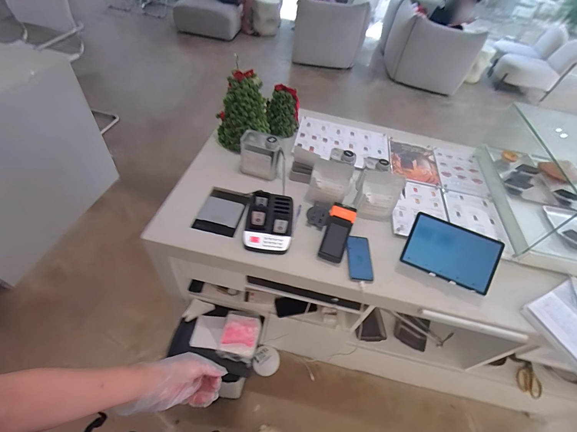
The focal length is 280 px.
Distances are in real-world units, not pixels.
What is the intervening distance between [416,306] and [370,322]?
1.532 feet

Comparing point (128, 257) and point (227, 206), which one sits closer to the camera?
point (227, 206)

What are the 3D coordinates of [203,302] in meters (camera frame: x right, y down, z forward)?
(-0.337, 0.341, 1.104)

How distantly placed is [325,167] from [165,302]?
48.90 inches

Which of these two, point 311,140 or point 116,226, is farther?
point 116,226

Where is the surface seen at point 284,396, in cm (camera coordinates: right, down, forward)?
(-1.7, 85.3, 132.6)

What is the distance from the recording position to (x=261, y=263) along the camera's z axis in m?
0.850

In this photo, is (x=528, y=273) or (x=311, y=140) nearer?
(x=528, y=273)

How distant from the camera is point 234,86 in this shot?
1.016m

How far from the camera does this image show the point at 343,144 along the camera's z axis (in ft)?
4.102

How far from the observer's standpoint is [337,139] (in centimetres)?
126.7

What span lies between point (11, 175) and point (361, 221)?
64.77 inches

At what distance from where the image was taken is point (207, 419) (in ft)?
4.015

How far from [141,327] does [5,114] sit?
117.4cm

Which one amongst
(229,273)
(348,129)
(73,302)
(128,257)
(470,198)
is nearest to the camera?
(229,273)

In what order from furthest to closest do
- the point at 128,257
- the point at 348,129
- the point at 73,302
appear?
the point at 128,257 > the point at 73,302 > the point at 348,129

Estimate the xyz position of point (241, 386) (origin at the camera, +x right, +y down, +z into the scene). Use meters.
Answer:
(-0.219, 0.799, 1.313)

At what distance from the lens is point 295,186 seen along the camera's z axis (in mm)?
1102

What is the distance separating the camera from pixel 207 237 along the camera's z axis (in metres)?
0.881

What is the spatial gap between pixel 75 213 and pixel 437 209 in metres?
1.929

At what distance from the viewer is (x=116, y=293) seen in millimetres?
1581

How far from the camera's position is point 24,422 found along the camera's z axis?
36.3 cm

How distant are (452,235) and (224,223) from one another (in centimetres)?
69.3
